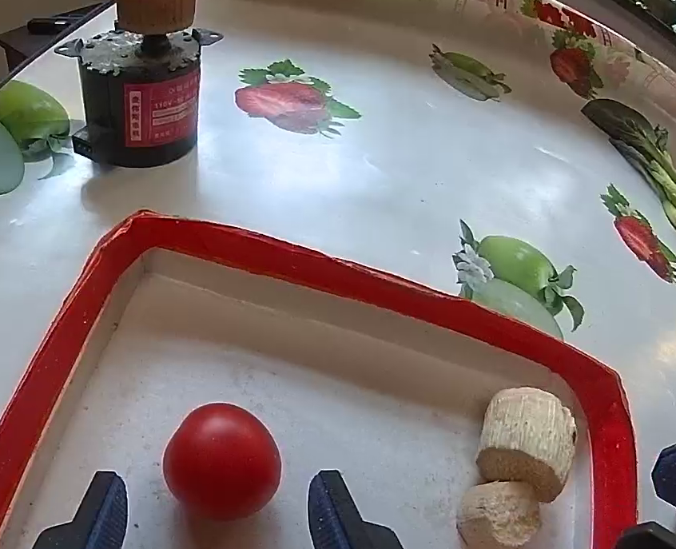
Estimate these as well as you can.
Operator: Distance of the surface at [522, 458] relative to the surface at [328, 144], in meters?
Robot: Roughly 0.189 m.
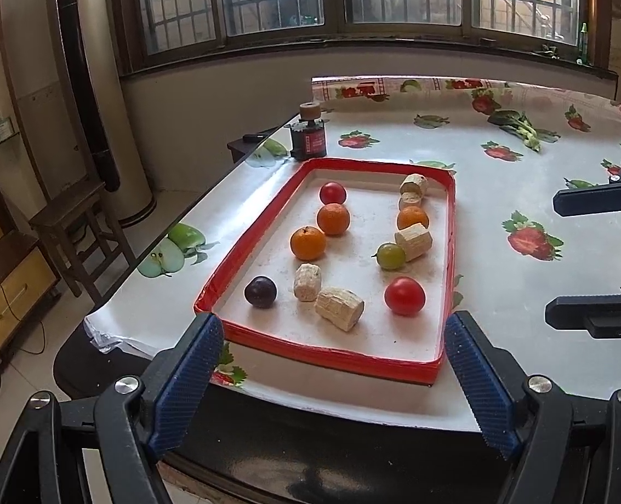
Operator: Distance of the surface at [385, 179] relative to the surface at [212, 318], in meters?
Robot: Roughly 0.383 m.
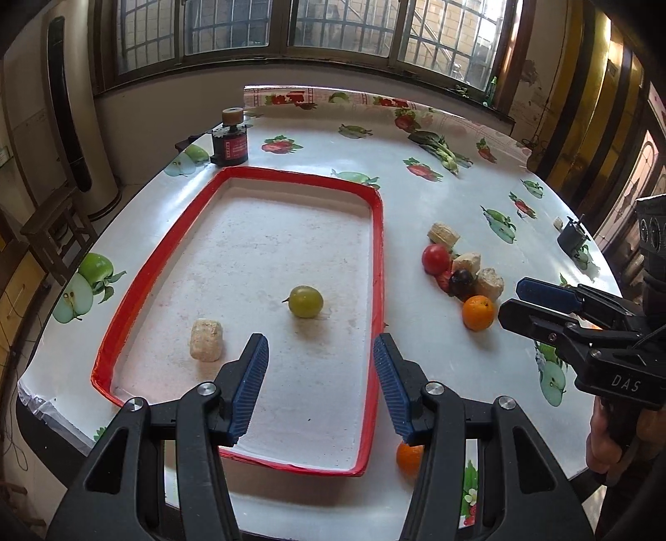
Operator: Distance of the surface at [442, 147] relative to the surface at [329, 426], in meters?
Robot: Roughly 0.564 m.
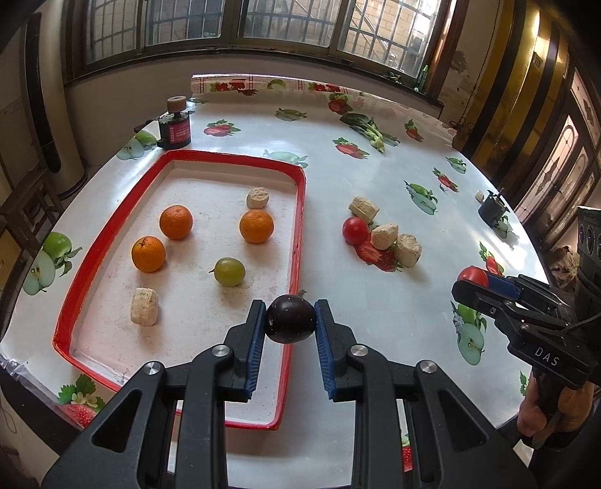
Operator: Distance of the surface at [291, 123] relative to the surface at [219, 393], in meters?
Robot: Roughly 0.522 m.
